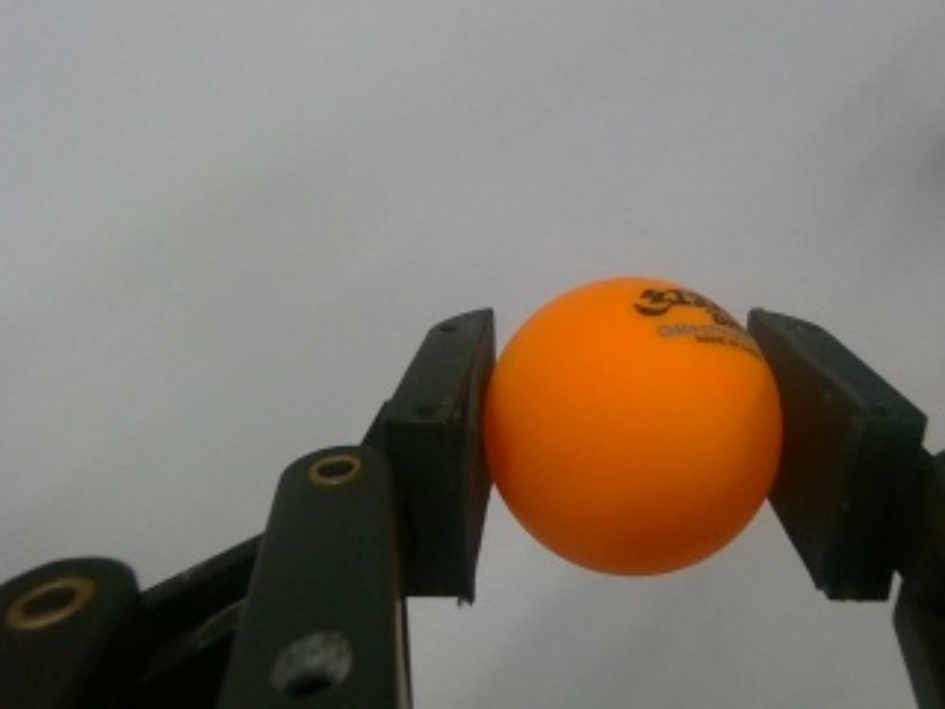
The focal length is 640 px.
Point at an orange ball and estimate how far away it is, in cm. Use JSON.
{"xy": [630, 397], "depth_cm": 8.1}
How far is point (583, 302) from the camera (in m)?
0.091
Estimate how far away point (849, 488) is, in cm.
7.6
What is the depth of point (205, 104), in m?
0.258
